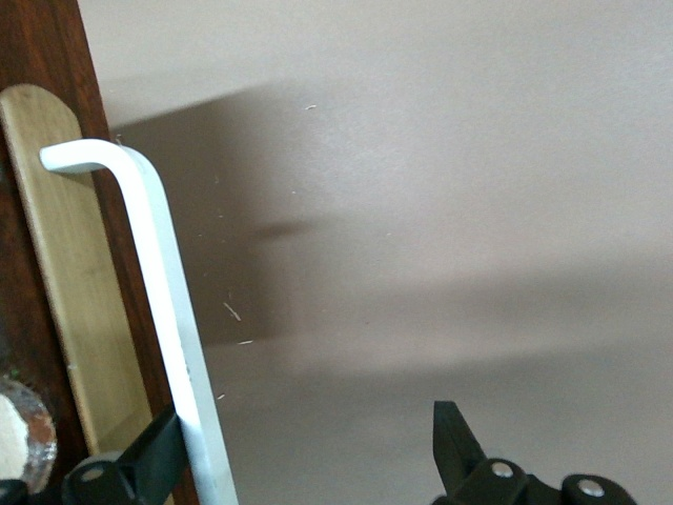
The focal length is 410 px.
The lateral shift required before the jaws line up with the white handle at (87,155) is 2.8 in left.
